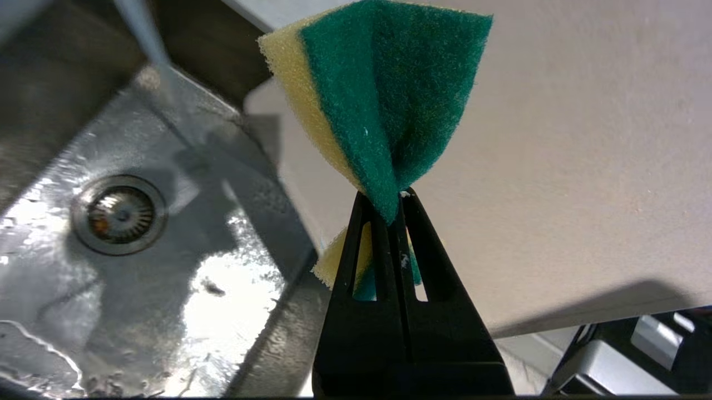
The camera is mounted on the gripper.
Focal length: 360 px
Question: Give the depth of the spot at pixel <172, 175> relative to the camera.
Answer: 22.0 inches

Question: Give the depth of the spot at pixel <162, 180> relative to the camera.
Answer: 21.8 inches

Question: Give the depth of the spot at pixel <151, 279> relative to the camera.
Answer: 20.6 inches

